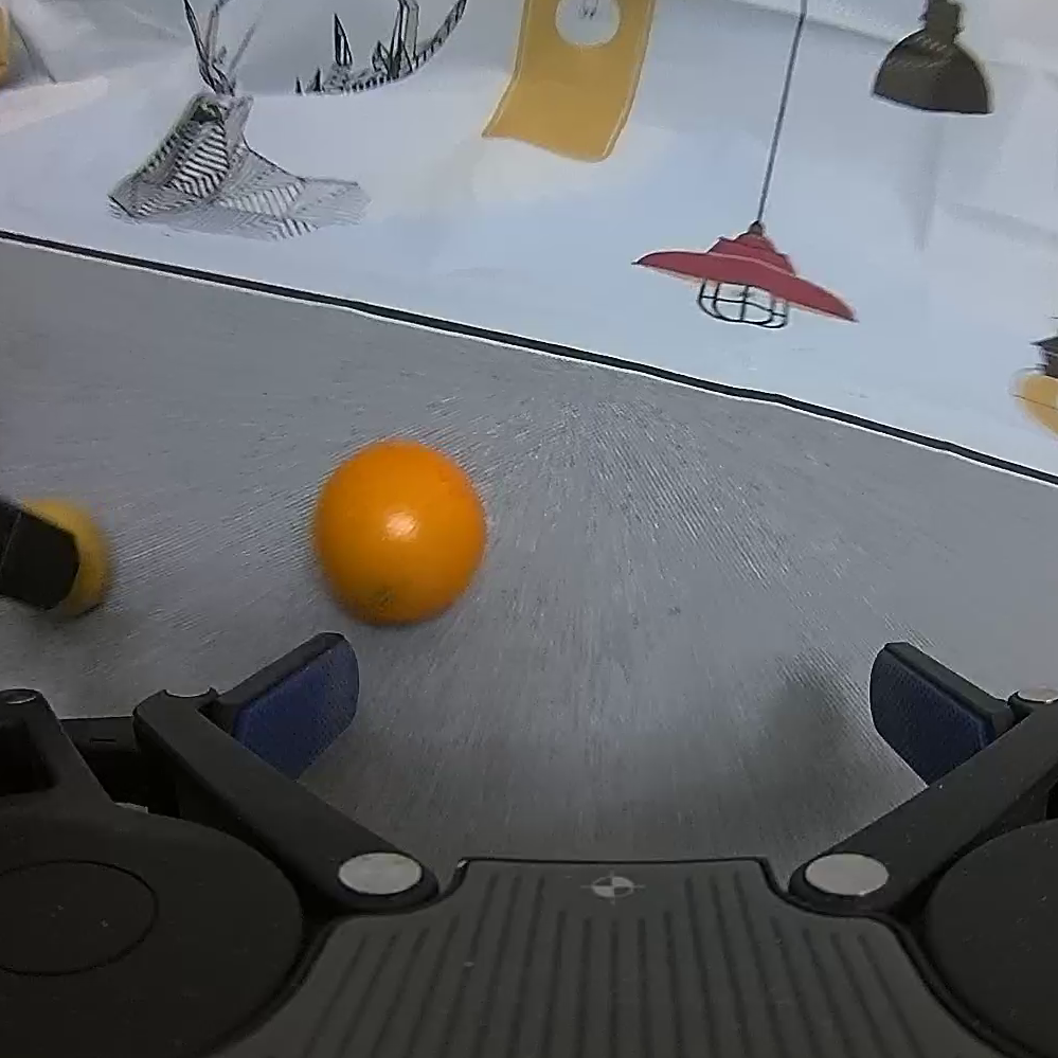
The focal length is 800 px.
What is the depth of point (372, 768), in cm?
14.3
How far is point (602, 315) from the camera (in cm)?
25.7
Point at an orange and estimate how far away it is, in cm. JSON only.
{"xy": [401, 525], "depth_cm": 15.6}
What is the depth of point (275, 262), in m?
0.260
